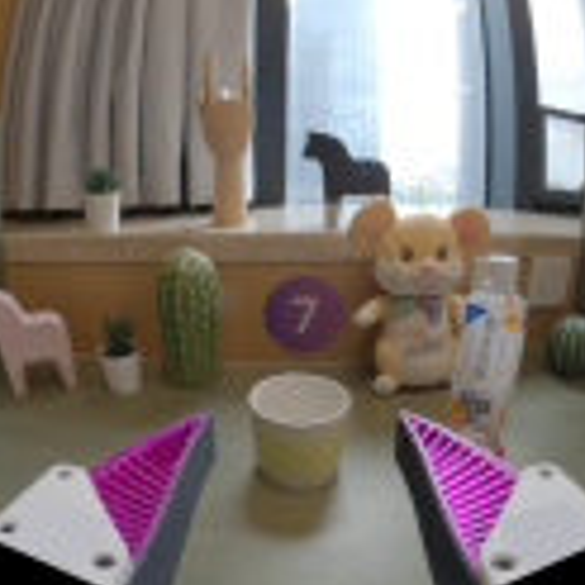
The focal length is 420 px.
closer: point 325,482 or point 111,11: point 325,482
closer: point 406,316 or point 164,197: point 406,316
closer: point 425,577 or point 468,477: point 468,477
point 202,221 distance from viewpoint: 72.2 cm
